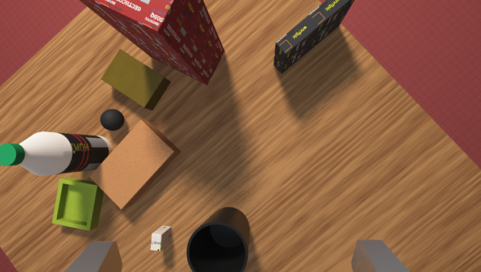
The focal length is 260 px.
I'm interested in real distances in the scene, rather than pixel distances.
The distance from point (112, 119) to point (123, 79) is 80 mm.
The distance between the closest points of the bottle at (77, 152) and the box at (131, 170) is 5 mm.
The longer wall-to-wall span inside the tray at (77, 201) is 72 mm.
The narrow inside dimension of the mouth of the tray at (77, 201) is 64 mm.
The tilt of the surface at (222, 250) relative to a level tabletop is 87 deg.
